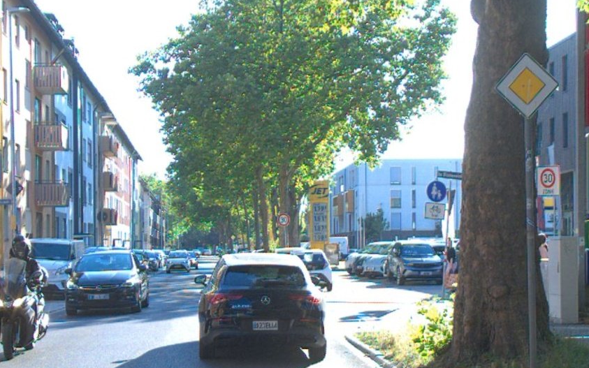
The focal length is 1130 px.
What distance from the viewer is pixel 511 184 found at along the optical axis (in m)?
12.1

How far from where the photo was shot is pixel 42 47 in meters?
59.3

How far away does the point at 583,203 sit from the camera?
21.2 meters

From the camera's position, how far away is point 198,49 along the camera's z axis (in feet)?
177

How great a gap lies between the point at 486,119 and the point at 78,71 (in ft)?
201

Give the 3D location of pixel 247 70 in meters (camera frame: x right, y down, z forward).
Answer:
(-2.10, -4.89, 51.15)

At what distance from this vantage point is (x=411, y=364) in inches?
557

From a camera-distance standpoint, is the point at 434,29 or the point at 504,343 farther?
the point at 434,29

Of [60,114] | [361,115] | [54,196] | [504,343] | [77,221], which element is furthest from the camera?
[77,221]

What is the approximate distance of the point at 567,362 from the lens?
11166 mm

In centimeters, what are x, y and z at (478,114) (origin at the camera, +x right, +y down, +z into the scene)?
(201, -71, 1242)

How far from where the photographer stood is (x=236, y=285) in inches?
579

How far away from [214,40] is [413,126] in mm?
10623

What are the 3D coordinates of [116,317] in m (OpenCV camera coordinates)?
(-3.98, 2.85, 25.04)

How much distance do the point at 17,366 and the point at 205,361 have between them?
253cm

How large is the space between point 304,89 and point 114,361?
36936mm

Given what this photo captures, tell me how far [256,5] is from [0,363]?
1531 inches

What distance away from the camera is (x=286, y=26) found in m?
50.1

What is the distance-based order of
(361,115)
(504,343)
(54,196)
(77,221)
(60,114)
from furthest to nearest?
(77,221) > (60,114) > (54,196) > (361,115) > (504,343)

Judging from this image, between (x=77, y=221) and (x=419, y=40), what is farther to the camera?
(x=77, y=221)

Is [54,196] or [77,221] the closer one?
[54,196]

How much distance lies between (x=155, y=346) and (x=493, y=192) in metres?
7.42

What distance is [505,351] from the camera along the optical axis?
38.4 feet
